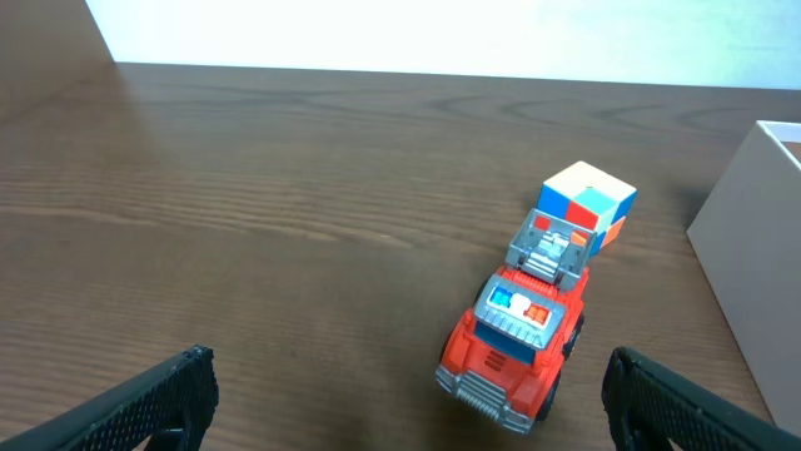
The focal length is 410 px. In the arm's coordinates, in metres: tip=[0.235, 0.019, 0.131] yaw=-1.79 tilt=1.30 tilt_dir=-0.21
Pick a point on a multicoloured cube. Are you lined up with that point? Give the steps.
Multicoloured cube: pixel (585, 196)
Where the gripper would land if lowered straight down: below the image
Offset right in the image ≈ 0.130 m
Offset up in the image ≈ 0.187 m
Image right, in the arm's axes = (cos(yaw), sin(yaw)) = (cos(-1.79), sin(-1.79)) = (-0.217, -0.976)
Image up, in the arm's axes = (-sin(yaw), cos(yaw)) = (0.976, -0.217)
Move = offset right × image right + offset up × image up = 0.130 × (-0.217, -0.976) + 0.187 × (0.976, -0.217) = (0.154, -0.167) m
Target = tip + move = (0.235, 0.019) + (0.154, -0.167) = (0.389, -0.148) m
Length of the move = √(0.154² + (-0.167)²) = 0.227 m
Lined up (within 0.02 m)? 0.227 ≥ 0.02, so no
